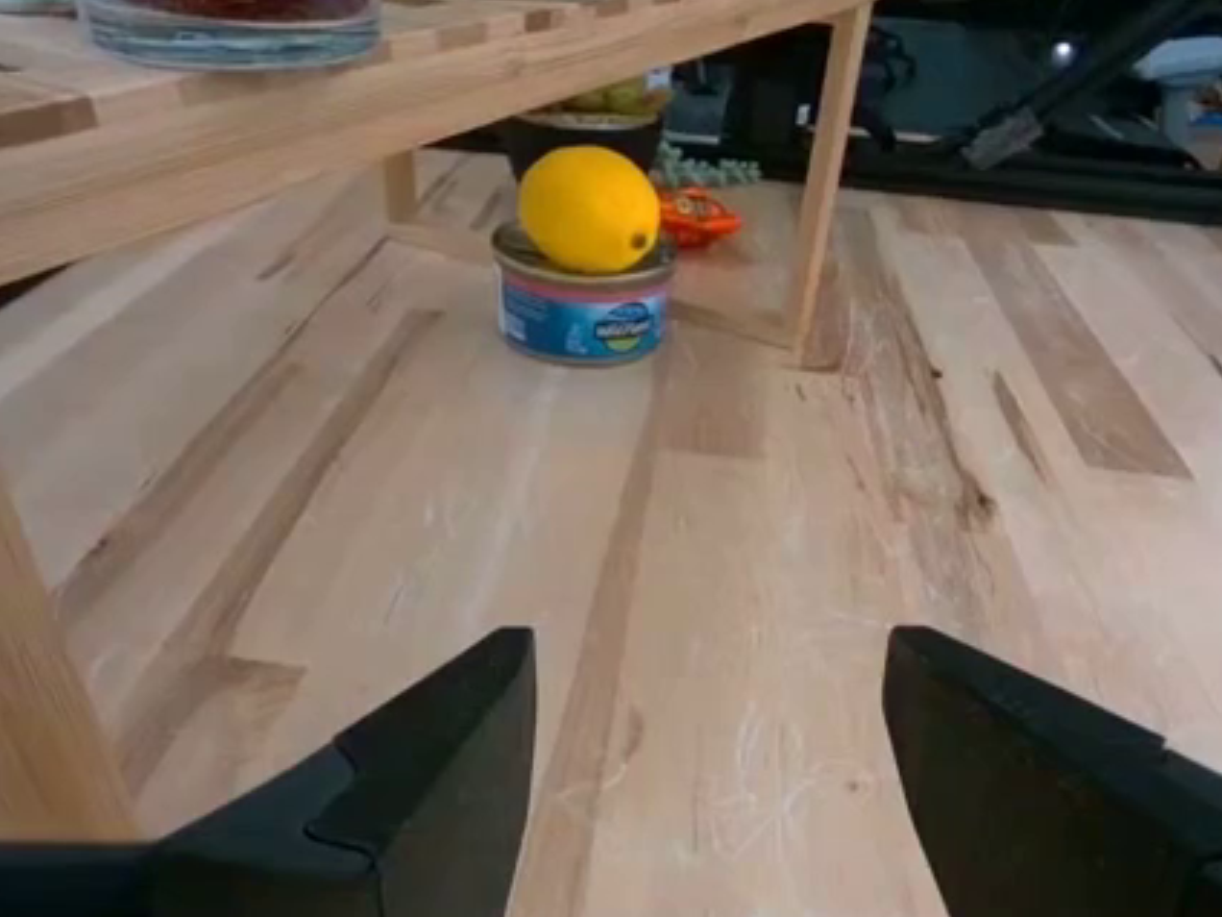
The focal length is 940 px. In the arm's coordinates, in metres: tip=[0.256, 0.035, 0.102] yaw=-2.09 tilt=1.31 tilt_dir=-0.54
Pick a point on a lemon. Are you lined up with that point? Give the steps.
Lemon: at (586, 191)
Going straight down, the gripper lands: below the picture
Offset right in the picture ≈ -0.016 m
Offset up in the picture ≈ 0.311 m
Picture right, in the arm's axes = (cos(yaw), sin(yaw)) = (cos(-2.09), sin(-2.09)) = (-0.496, -0.868)
Picture up, in the arm's axes = (-sin(yaw), cos(yaw)) = (0.868, -0.496)
Move = offset right × picture right + offset up × picture up = -0.016 × (-0.496, -0.868) + 0.311 × (0.868, -0.496) = (0.278, -0.140) m
Target = tip + move = (0.256, 0.035) + (0.278, -0.140) = (0.534, -0.105) m
Distance to move = √(0.278² + (-0.140)²) = 0.311 m
Lined up (within 0.02 m)? 0.311 ≥ 0.02, so no
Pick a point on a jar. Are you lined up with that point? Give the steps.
Jar: at (208, 30)
Going straight down, the gripper lands: below the picture
Offset right in the picture ≈ -0.065 m
Offset up in the picture ≈ 0.060 m
Picture right, in the arm's axes = (cos(yaw), sin(yaw)) = (cos(-2.09), sin(-2.09)) = (-0.496, -0.868)
Picture up, in the arm's axes = (-sin(yaw), cos(yaw)) = (0.868, -0.496)
Move = offset right × picture right + offset up × picture up = -0.065 × (-0.496, -0.868) + 0.060 × (0.868, -0.496) = (0.084, 0.027) m
Target = tip + move = (0.256, 0.035) + (0.084, 0.027) = (0.340, 0.062) m
Distance to move = √(0.084² + 0.027²) = 0.088 m
Lined up (within 0.02 m)? 0.088 ≥ 0.02, so no
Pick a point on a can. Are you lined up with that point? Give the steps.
Can: at (580, 318)
Going straight down, the gripper lands: below the picture
Offset right in the picture ≈ -0.017 m
Offset up in the picture ≈ 0.305 m
Picture right, in the arm's axes = (cos(yaw), sin(yaw)) = (cos(-2.09), sin(-2.09)) = (-0.496, -0.868)
Picture up, in the arm's axes = (-sin(yaw), cos(yaw)) = (0.868, -0.496)
Move = offset right × picture right + offset up × picture up = -0.017 × (-0.496, -0.868) + 0.305 × (0.868, -0.496) = (0.273, -0.137) m
Target = tip + move = (0.256, 0.035) + (0.273, -0.137) = (0.529, -0.102) m
Distance to move = √(0.273² + (-0.137)²) = 0.305 m
Lined up (within 0.02 m)? 0.305 ≥ 0.02, so no
